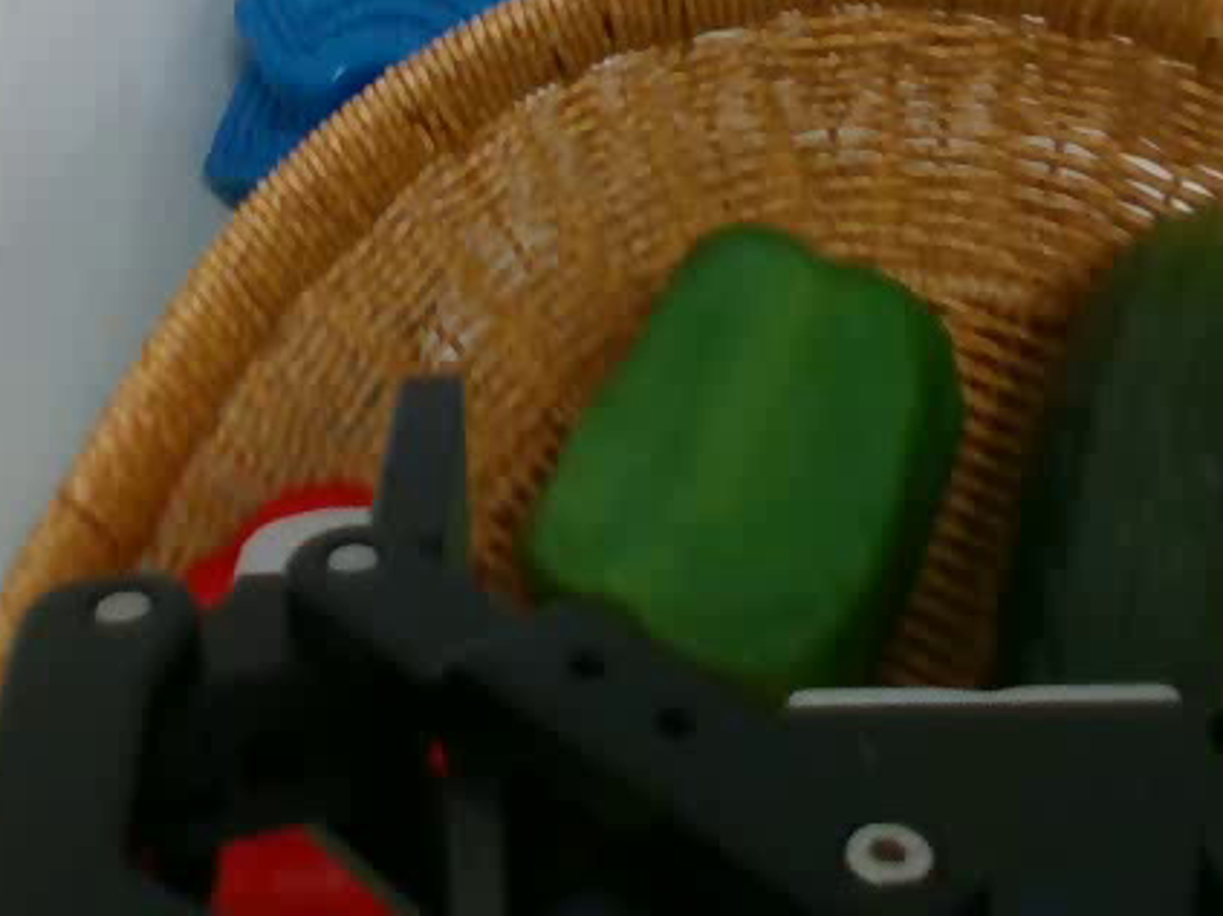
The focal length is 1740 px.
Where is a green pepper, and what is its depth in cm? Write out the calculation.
Location: (756, 458)
Edge pixels: (606, 383), (926, 531)
Apparent span = √((926 − 606)² + (531 − 383)²) = 353 px
Real span ≈ 5.7 cm
Distance from the camera = focal length × real span / apparent span = 1740 × 5.7 / 353 = 28.1 cm
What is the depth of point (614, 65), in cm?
32.5
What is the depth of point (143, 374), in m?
0.302
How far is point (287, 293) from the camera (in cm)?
31.8
